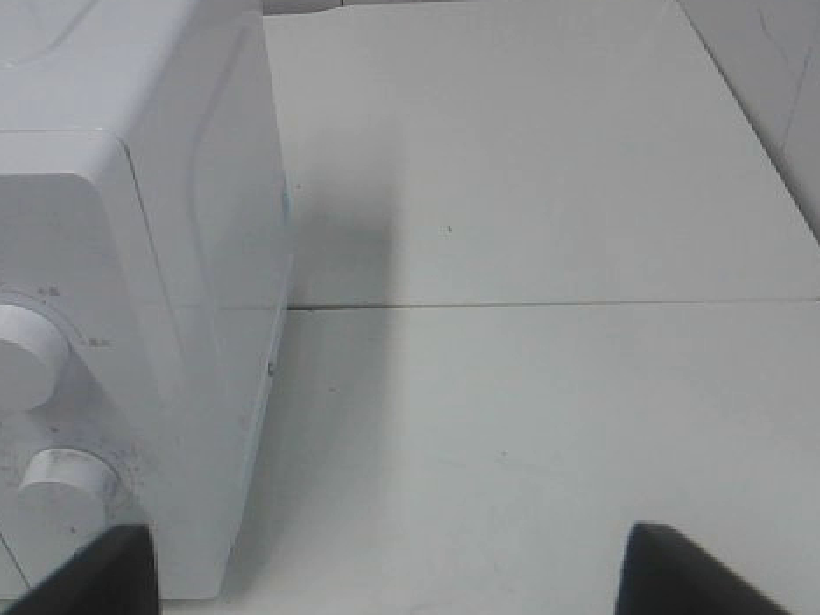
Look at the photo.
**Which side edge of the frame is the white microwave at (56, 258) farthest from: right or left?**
Right.

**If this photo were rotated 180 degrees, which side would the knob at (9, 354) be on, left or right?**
Right.

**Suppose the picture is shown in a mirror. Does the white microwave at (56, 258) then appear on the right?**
Yes.

